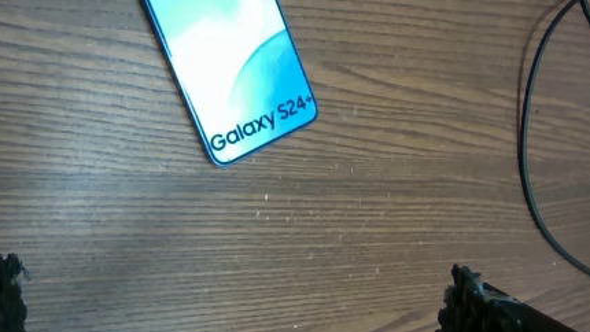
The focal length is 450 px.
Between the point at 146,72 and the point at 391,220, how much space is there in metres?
0.189

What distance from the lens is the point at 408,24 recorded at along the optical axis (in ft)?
1.058

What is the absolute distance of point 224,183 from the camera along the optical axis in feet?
0.816

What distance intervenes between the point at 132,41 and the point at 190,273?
0.127 metres

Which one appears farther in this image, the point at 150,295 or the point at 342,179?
the point at 342,179

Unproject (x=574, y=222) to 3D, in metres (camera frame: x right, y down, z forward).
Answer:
(0.245, 0.049, 0.431)

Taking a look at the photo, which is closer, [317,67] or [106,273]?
[106,273]

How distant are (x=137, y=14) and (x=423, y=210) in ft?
0.760

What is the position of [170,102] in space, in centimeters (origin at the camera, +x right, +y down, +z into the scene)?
(-6.6, -3.4, 23.1)

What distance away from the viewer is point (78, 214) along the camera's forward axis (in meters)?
0.208

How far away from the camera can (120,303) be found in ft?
0.721

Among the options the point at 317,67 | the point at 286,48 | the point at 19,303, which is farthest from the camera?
the point at 317,67

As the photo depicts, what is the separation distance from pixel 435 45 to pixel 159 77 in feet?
0.687

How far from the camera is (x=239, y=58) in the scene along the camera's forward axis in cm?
24.3

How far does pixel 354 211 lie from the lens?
0.978ft

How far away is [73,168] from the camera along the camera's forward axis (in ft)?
0.674

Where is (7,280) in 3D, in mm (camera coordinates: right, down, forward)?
(-58, 23, 84)

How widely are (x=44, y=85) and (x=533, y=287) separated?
39.7 centimetres

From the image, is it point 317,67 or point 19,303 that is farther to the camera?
point 317,67

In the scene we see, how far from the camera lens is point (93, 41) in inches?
8.23

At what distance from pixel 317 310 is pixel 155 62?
177mm

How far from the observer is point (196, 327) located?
242 mm

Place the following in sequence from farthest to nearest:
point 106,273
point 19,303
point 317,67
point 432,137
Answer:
point 432,137 → point 317,67 → point 106,273 → point 19,303
